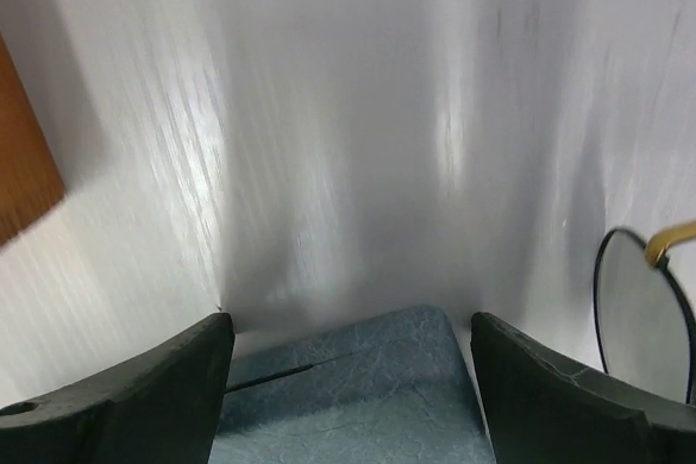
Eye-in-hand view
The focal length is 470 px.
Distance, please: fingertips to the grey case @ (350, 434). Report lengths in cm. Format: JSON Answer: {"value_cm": 3.5}
